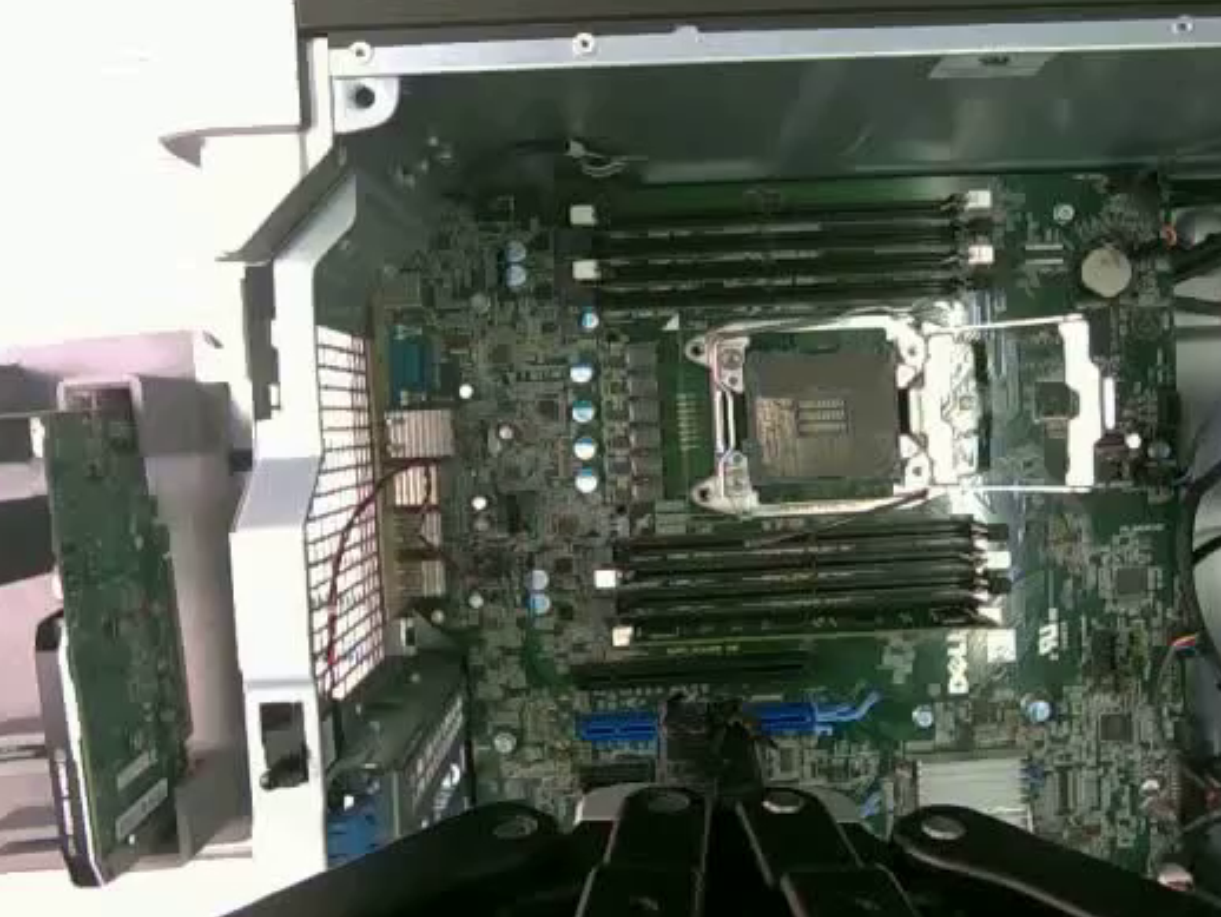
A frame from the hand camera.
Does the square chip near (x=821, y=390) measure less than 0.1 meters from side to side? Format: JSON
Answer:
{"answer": true}
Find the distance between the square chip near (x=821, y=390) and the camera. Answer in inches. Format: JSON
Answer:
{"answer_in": 14.1}
